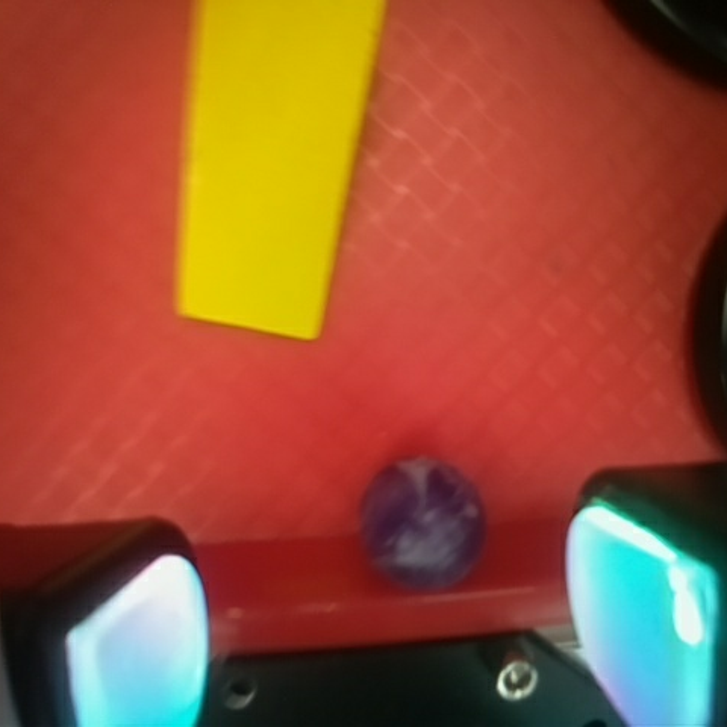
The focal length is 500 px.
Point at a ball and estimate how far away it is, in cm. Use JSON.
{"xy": [423, 515], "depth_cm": 9.1}
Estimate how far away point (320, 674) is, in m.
0.102
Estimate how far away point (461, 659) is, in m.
0.103
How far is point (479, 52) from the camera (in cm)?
10.4
